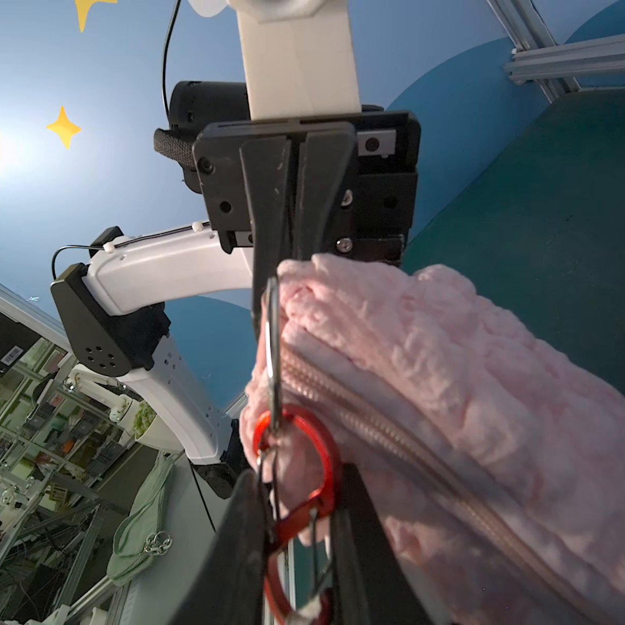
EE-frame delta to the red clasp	right: 0.4 inches, then up: 0.7 inches, then back: 0.5 inches
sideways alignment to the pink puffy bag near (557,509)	right: 2.5 inches
